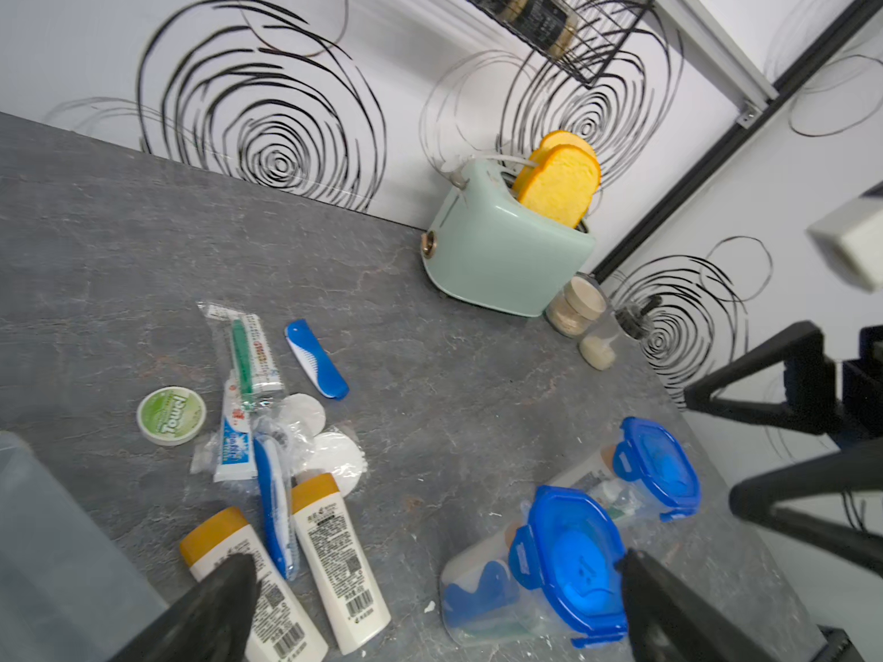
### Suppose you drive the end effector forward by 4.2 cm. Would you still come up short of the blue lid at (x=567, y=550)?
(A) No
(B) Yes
(B)

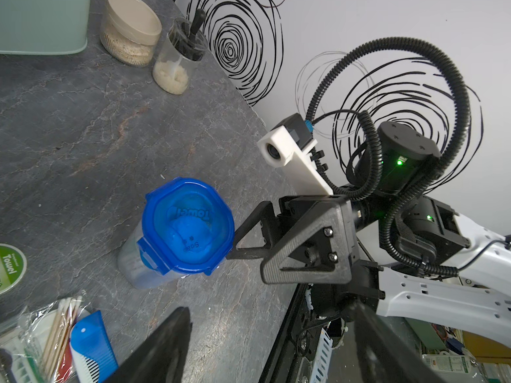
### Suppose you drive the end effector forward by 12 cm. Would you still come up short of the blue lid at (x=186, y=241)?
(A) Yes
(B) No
(B)

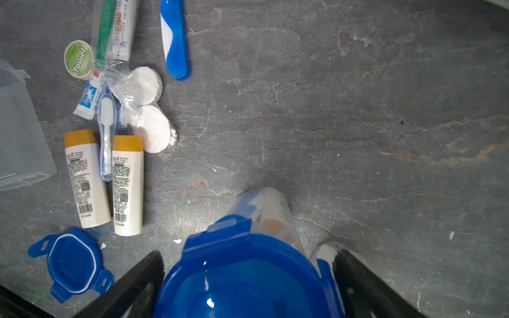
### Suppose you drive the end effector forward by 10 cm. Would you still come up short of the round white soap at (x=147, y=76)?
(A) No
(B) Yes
(B)

